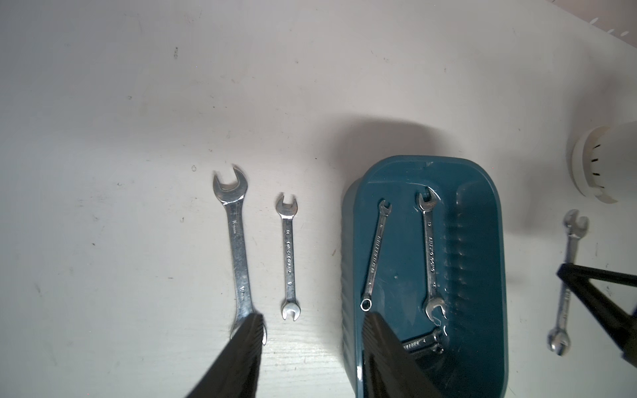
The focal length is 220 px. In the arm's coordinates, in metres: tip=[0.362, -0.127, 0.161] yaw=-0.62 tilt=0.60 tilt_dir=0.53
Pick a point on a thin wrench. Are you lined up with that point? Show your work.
Thin wrench: at (434, 300)
Spot straight below the gripper: (278, 256)
Gap right in the image ≈ 0.192 m
Gap up in the image ≈ -0.059 m
Image right, in the arm's axes = (cos(yaw), sin(yaw)) = (cos(-0.62), sin(-0.62)) = (0.814, -0.581)
Image up, in the arm's axes = (-sin(yaw), cos(yaw)) = (0.581, 0.814)
Move = gap right * image right + gap up * image up = 0.192 * (0.814, -0.581) + (-0.059) * (0.581, 0.814) = (0.122, -0.160) m
Target = tip + move = (0.362, -0.127) + (0.122, -0.160) = (0.484, -0.287) m
Distance to move = sqrt(0.122^2 + (-0.160)^2) = 0.201 m
Lined up (within 0.02 m)? 0.201 >= 0.02, so no
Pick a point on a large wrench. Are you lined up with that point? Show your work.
Large wrench: at (229, 195)
Spot straight below the gripper: (278, 256)
Gap right in the image ≈ -0.051 m
Gap up in the image ≈ 0.061 m
Image right, in the arm's axes = (cos(yaw), sin(yaw)) = (cos(-0.62), sin(-0.62)) = (0.814, -0.581)
Image up, in the arm's axes = (-sin(yaw), cos(yaw)) = (0.581, 0.814)
Move = gap right * image right + gap up * image up = -0.051 * (0.814, -0.581) + 0.061 * (0.581, 0.814) = (-0.006, 0.079) m
Target = tip + move = (0.362, -0.127) + (-0.006, 0.079) = (0.356, -0.048) m
Distance to move = sqrt((-0.006)^2 + 0.079^2) = 0.079 m
Lined up (within 0.02 m)? 0.079 >= 0.02, so no
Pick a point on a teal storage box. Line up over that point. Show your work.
Teal storage box: at (467, 370)
Spot straight below the gripper: (278, 256)
Gap right in the image ≈ 0.212 m
Gap up in the image ≈ -0.124 m
Image right, in the arm's axes = (cos(yaw), sin(yaw)) = (cos(-0.62), sin(-0.62)) = (0.814, -0.581)
Image up, in the arm's axes = (-sin(yaw), cos(yaw)) = (0.581, 0.814)
Move = gap right * image right + gap up * image up = 0.212 * (0.814, -0.581) + (-0.124) * (0.581, 0.814) = (0.101, -0.224) m
Target = tip + move = (0.362, -0.127) + (0.101, -0.224) = (0.463, -0.351) m
Distance to move = sqrt(0.101^2 + (-0.224)^2) = 0.246 m
Already lined up (within 0.02 m)? 0.246 >= 0.02, so no
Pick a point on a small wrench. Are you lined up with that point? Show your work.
Small wrench: at (383, 210)
Spot straight below the gripper: (278, 256)
Gap right in the image ≈ 0.123 m
Gap up in the image ≈ 0.046 m
Image right, in the arm's axes = (cos(yaw), sin(yaw)) = (cos(-0.62), sin(-0.62)) = (0.814, -0.581)
Image up, in the arm's axes = (-sin(yaw), cos(yaw)) = (0.581, 0.814)
Move = gap right * image right + gap up * image up = 0.123 * (0.814, -0.581) + 0.046 * (0.581, 0.814) = (0.127, -0.034) m
Target = tip + move = (0.362, -0.127) + (0.127, -0.034) = (0.489, -0.161) m
Distance to move = sqrt(0.127^2 + (-0.034)^2) = 0.131 m
Lined up (within 0.02 m)? 0.131 >= 0.02, so no
